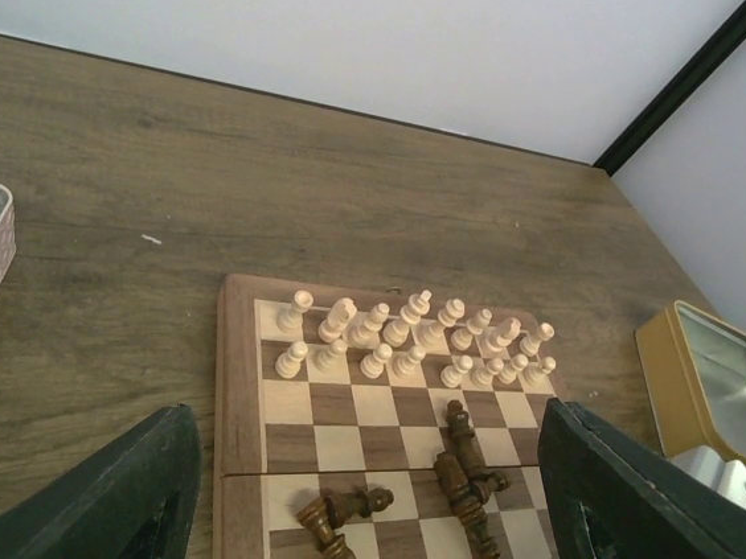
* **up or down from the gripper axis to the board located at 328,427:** Down.
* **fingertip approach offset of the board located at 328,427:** 174 millimetres.
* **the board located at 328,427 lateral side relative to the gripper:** Left.
